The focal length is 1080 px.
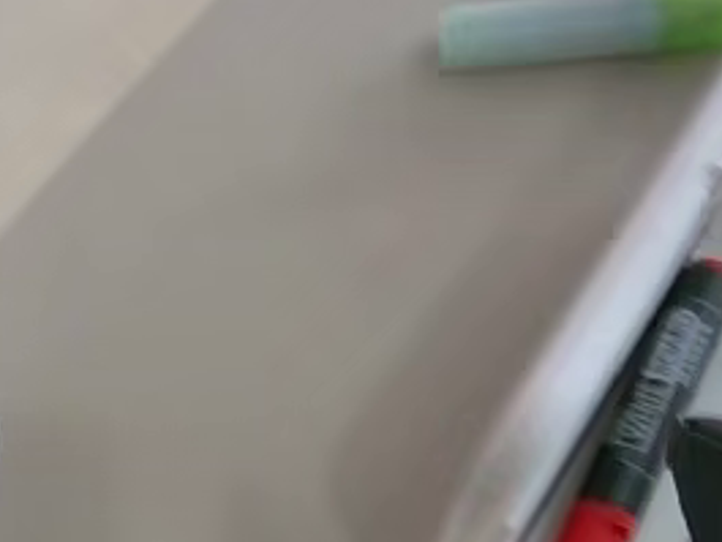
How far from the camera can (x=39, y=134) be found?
15.53 inches

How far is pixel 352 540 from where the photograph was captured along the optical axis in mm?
287

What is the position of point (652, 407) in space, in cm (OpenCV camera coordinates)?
(7.8, 3.7, 29.5)

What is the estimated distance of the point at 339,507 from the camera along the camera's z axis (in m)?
0.293

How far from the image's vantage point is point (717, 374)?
31.5 cm

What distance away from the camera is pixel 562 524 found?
289mm

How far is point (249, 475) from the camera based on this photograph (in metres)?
0.301

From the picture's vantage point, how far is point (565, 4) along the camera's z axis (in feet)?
1.287

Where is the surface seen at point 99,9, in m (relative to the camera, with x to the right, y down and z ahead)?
(-0.104, -0.104, 0.432)

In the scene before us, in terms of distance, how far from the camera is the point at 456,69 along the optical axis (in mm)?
395

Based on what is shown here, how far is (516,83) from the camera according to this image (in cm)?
38.8

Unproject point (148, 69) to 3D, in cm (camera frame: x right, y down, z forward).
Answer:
(-8.1, -7.6, 41.0)
